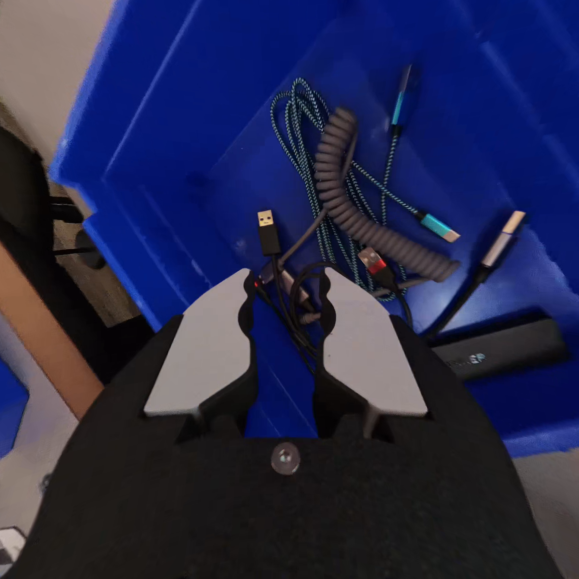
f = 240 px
Roughly how much farther back than the red-collared plug @ (372, 260) is the black USB-A plug @ (268, 233)?
(A) 2.8 centimeters (B) 5.6 centimeters (C) 1.4 centimeters (D) 11.2 centimeters
=> A
How long would a straight line from the red-collared plug @ (372, 260) to the teal plug @ (437, 227) be?
(A) 0.9 centimeters (B) 4.4 centimeters (C) 2.6 centimeters (D) 1.5 centimeters
=> B
Along the viewing direction, how far away is the teal plug @ (437, 227)?
(A) 26.3 centimeters (B) 15.6 centimeters (C) 44.1 centimeters
=> B
Need depth of the spot at pixel (17, 431) from the camera.
(A) 17.9 centimeters (B) 6.3 centimeters (C) 30.1 centimeters (D) 10.6 centimeters
=> C
Camera-to-black hub @ (501, 347) range?
(A) 16.0 centimeters (B) 124.4 centimeters (C) 62.8 centimeters (D) 31.7 centimeters
=> A
